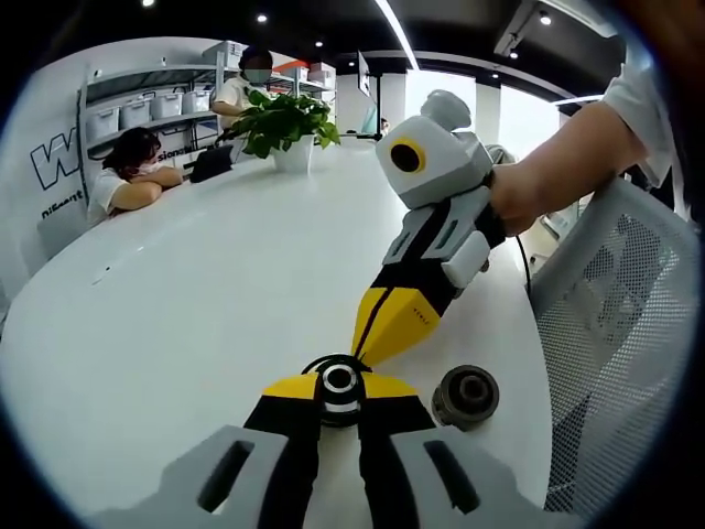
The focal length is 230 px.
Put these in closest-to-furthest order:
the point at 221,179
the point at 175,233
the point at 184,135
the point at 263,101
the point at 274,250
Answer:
the point at 274,250 < the point at 175,233 < the point at 263,101 < the point at 221,179 < the point at 184,135

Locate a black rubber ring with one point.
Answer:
(325, 364)

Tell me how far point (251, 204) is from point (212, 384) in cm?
40.2

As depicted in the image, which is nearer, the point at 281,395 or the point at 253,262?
the point at 281,395

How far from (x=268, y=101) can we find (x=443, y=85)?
5050mm

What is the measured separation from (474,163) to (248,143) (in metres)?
0.738

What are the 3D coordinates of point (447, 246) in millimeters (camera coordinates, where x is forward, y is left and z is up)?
(123, -55, 13)

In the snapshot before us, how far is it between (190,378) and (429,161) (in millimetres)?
233

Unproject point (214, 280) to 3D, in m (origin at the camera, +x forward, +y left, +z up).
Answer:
(0.233, 0.154, -0.013)

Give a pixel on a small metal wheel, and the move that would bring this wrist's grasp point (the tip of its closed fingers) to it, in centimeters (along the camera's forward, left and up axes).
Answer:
(338, 384), offset (0.6, 1.0, -0.7)

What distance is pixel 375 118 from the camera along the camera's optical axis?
5.519ft

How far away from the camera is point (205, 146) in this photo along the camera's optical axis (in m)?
2.103

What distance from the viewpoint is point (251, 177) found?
697 mm

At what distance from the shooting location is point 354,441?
0.352ft

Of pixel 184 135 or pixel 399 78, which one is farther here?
pixel 399 78

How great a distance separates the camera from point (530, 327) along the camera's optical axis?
0.171m

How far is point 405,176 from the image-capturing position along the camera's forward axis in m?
0.159

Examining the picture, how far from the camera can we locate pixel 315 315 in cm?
19.3

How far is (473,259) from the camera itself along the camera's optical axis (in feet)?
0.382
